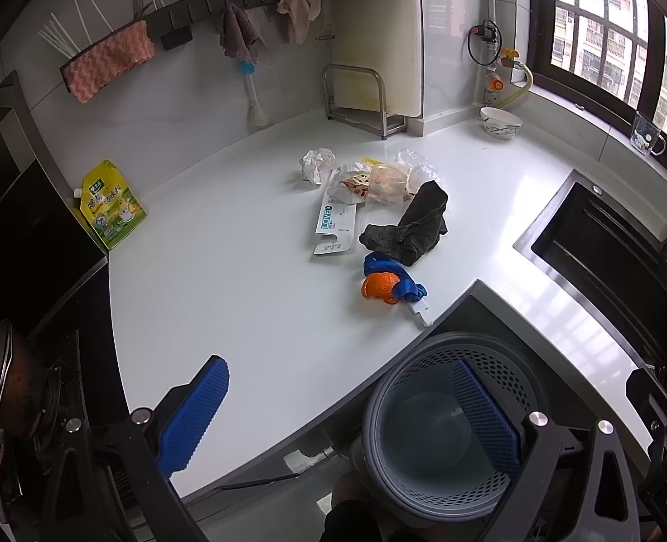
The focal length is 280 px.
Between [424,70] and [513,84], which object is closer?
[424,70]

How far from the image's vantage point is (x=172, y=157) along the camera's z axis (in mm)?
525

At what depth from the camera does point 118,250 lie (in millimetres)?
477

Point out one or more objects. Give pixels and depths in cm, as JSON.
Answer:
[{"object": "flattened white-and-teal carton", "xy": [336, 224], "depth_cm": 38.9}, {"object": "dark grey cloth", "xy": [411, 231], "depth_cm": 34.1}, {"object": "crumpled white paper ball", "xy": [316, 164], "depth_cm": 47.2}, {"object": "white countertop", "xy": [232, 267], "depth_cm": 39.4}]

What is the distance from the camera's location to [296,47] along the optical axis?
50.8cm

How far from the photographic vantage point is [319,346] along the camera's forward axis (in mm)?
304

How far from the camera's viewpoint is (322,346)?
0.303m

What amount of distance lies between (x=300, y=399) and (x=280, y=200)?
0.338 m

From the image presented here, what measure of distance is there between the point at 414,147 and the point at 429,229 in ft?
1.037

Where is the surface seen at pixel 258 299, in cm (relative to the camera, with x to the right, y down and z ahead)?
(-9.9, 3.7, 35.3)

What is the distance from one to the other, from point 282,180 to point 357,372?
0.395 meters

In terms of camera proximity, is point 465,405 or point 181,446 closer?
point 181,446

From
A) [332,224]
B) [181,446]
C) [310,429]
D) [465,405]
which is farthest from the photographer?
[332,224]

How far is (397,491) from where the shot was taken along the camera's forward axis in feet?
0.815

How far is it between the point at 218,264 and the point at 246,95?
428 millimetres

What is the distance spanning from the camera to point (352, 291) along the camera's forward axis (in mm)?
343

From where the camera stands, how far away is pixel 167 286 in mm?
389

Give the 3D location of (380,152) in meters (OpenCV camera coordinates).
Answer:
(0.099, -0.253, 0.548)
